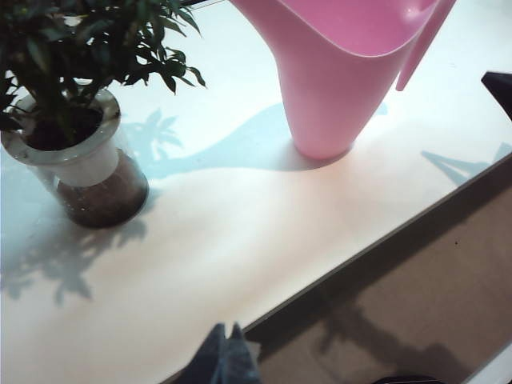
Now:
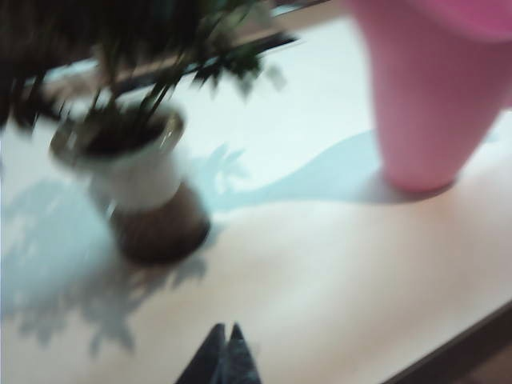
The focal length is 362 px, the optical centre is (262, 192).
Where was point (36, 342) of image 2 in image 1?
[9, 297]
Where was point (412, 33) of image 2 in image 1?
[302, 49]
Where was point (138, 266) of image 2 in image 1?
[86, 229]
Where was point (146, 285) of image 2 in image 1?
[96, 245]
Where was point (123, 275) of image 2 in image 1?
[74, 238]
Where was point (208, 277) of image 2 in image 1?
[148, 236]
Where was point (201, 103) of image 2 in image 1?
hidden
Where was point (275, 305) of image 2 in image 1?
[204, 256]
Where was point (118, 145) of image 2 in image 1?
[60, 136]
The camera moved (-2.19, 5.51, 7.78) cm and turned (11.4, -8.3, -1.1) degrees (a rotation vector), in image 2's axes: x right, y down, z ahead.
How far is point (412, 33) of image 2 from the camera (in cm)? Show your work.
Same point in image 1: (302, 49)
Lens distortion: small
Without the rotation = (302, 49) rotated by (-11.4, 8.3, 1.1) degrees = (355, 126)
Disparity in y = 126 - 33 = 93 px
Pixels from centre = 126 - 192 = -66 px
Depth = (focal length × move down - pixels from centre × move ahead) / disparity = (362 × 5.51 - (-66) × 7.78) / 93 = (1994.62 - (-513.48)) / 93 = 2508.1 / 93 = 27.0 cm
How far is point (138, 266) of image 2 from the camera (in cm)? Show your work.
Same point in image 1: (86, 229)
Lens distortion: small
Without the rotation = (86, 229) rotated by (-11.4, 8.3, 1.1) degrees = (140, 297)
Disparity in y = 297 - 266 = 31 px
Pixels from centre = 297 - 192 = 105 px
Depth = (focal length × move down - pixels from centre × move ahead) / disparity = (362 × 5.51 - 105 × 7.78) / 31 = (1994.62 - 816.9) / 31 = 1177.72 / 31 = 38.0 cm
